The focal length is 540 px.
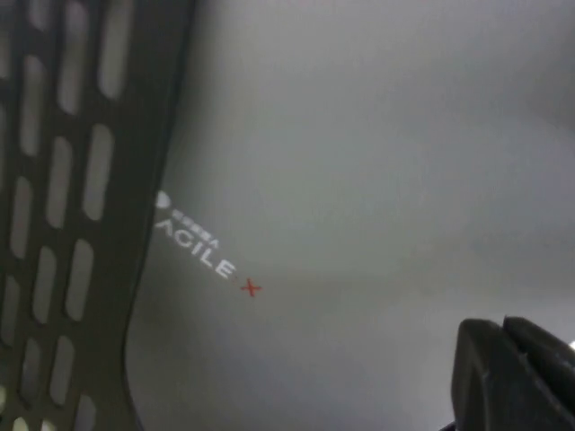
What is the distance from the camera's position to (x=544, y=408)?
0.261 feet

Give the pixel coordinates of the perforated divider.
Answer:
(63, 225)

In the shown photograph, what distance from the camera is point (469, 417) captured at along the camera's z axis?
0.10 meters

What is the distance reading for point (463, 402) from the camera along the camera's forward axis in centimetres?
11.0
